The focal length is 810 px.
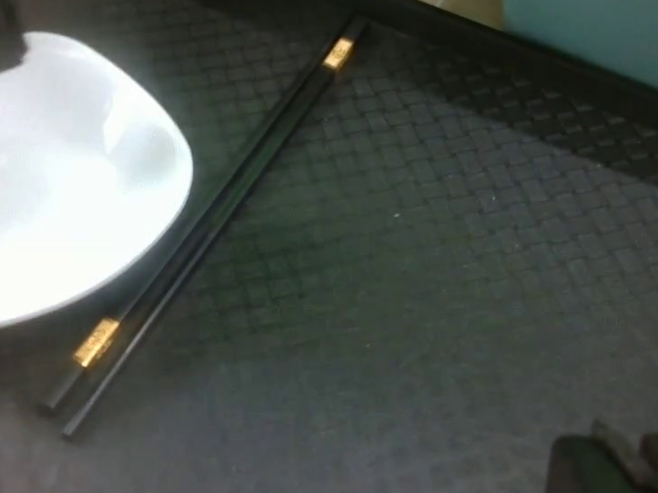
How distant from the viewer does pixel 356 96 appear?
1.237 feet

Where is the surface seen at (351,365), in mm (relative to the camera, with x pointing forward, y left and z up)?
(300, -8, -44)

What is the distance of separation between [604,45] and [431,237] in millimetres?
120

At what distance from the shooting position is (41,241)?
0.309 meters

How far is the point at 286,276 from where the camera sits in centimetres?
32.1

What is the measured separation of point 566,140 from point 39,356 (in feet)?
0.790

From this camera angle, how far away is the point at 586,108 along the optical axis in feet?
1.246

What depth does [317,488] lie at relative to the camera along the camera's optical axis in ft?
0.897

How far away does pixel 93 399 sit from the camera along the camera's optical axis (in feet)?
0.934

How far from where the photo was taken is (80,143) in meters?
0.328

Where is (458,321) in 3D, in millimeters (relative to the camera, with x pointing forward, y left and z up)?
(314, -50, -29)

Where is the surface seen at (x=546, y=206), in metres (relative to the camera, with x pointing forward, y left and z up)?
(0.347, -0.092, 0.017)

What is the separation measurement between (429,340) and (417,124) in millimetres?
110

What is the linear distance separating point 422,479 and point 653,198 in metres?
0.165

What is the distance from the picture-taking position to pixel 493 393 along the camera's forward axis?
0.297 m

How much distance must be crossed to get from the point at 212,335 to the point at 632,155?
0.663 feet

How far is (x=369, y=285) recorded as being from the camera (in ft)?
1.051

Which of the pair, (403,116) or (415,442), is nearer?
(415,442)

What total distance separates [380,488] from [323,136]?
0.521 feet

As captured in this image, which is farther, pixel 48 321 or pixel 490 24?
pixel 490 24

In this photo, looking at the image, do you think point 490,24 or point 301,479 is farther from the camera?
point 490,24
